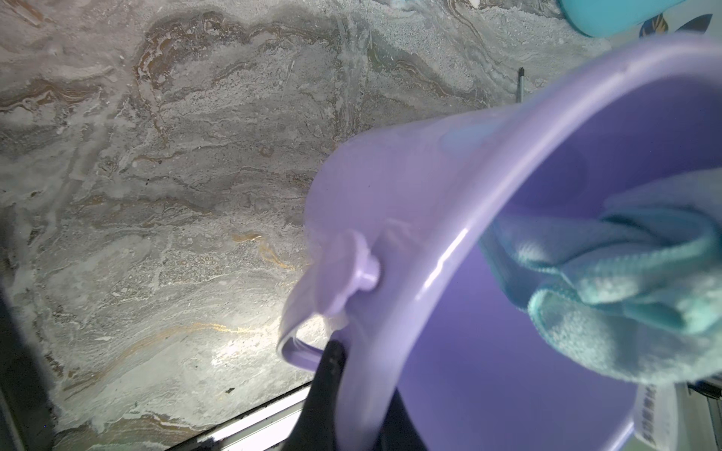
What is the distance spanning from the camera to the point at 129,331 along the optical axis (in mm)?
230

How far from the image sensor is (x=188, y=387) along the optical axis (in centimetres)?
24.1

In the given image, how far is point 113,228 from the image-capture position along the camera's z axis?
0.749 ft

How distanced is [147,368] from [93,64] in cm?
26.1

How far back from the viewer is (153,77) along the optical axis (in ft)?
0.782

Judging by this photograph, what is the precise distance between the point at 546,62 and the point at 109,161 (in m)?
0.569

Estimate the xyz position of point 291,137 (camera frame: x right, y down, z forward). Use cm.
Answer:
(-7.2, -8.1, 27.6)

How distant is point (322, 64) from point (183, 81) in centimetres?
14.1

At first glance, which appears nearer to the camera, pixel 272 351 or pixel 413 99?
pixel 272 351

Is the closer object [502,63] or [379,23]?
[379,23]

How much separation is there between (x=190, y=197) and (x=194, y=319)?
0.110 metres

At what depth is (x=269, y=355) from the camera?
10.25 inches

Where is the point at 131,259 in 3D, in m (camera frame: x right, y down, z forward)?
(-0.207, 0.037, 0.232)

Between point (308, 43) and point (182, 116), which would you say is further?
point (308, 43)

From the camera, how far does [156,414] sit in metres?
0.233

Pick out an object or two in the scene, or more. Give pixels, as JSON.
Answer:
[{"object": "white printed tag", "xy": [652, 414]}]

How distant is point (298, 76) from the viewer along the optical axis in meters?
0.280

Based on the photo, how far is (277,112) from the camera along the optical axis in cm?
27.2
